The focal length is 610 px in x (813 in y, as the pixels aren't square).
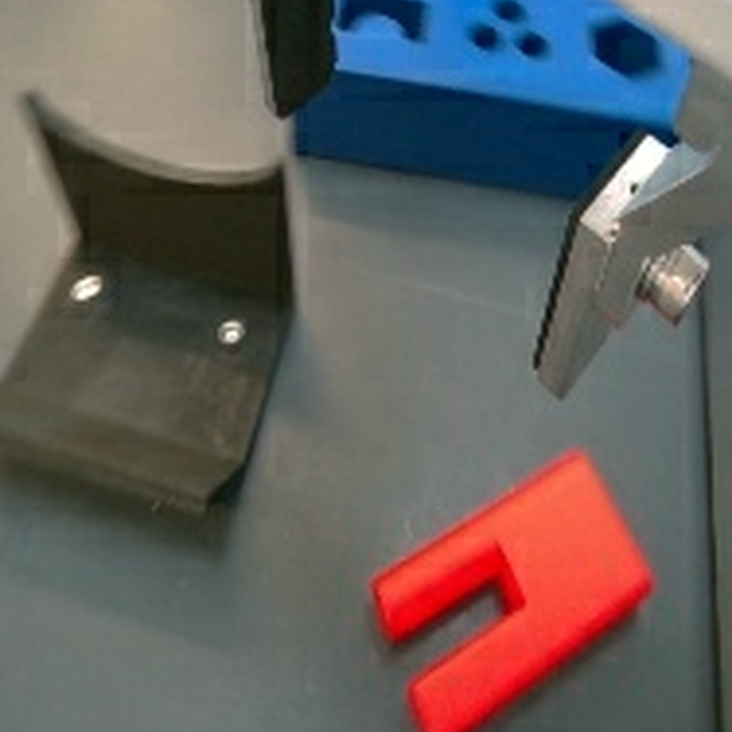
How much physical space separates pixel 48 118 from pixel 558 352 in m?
0.245

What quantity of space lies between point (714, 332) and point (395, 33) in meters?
0.207

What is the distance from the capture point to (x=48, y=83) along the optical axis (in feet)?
1.251

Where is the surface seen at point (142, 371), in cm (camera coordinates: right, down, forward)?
(-10.4, 0.2, 28.8)

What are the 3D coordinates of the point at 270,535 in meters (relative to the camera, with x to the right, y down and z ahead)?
(-0.040, 0.054, 0.265)

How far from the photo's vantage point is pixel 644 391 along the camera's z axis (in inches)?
11.68

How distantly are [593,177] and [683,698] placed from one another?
0.202m

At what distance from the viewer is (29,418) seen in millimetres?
257

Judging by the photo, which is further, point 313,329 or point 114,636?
point 313,329

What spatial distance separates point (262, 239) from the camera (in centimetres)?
28.1

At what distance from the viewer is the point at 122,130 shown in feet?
1.198

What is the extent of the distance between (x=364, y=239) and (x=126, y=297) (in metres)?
0.124

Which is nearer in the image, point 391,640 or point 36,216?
point 391,640

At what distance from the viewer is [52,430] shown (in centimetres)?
25.4

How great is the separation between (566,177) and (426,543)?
0.589 ft

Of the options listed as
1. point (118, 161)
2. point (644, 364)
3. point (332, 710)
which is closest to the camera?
point (332, 710)

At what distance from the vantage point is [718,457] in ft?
0.890

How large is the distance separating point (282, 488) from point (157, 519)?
53 millimetres

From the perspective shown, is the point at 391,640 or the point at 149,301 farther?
the point at 149,301

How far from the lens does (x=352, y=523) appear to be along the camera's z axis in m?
0.267

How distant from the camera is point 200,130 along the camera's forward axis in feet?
1.204

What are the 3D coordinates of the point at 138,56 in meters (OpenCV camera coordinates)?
(-0.149, -0.153, 0.395)

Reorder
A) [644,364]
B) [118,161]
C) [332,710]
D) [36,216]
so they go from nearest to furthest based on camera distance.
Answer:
[332,710] < [118,161] < [644,364] < [36,216]
